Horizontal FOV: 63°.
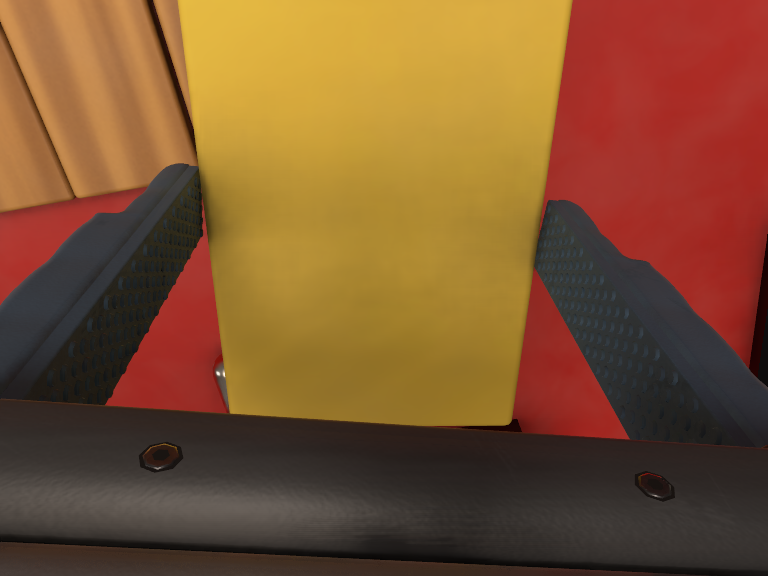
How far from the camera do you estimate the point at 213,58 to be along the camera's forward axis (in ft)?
0.579

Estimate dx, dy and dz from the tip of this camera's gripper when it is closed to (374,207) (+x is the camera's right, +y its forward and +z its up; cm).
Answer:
(0.0, -0.8, 0.2)

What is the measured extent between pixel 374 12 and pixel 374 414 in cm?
14.1

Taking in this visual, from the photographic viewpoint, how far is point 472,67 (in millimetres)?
180

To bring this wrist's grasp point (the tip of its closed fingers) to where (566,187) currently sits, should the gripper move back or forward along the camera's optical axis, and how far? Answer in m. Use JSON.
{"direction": "forward", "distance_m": 0.141}

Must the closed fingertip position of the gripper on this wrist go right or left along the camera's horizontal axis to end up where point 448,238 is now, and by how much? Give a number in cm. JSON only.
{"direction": "right", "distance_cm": 2.4}

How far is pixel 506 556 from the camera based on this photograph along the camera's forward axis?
6.5 centimetres

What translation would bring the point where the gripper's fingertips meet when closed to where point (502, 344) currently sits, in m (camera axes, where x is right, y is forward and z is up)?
(0.046, 0.019, -0.044)

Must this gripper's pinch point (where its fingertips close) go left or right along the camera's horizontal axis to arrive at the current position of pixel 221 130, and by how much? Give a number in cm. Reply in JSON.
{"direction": "left", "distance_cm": 4.5}

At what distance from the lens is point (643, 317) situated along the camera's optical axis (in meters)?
0.138

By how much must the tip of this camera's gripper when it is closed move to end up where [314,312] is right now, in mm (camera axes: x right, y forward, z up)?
(-21, 10, -32)

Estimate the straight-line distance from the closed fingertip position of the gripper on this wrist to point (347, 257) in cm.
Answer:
1.6

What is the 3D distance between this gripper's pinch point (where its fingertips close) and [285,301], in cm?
4.2

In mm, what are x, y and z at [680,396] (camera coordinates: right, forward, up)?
(56, 118, -21)

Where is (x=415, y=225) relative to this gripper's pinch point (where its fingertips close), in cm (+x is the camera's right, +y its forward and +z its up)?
(1.3, -0.4, -0.3)

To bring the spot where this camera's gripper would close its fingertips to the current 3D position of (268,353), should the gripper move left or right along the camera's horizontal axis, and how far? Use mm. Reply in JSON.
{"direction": "left", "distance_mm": 38}

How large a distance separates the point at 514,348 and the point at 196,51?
143mm

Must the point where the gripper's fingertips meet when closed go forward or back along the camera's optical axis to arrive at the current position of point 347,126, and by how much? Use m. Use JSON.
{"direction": "back", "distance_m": 0.020}

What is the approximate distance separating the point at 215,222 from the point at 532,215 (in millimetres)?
102

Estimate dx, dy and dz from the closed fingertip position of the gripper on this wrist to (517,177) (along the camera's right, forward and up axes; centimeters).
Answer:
(4.5, -1.1, 1.1)
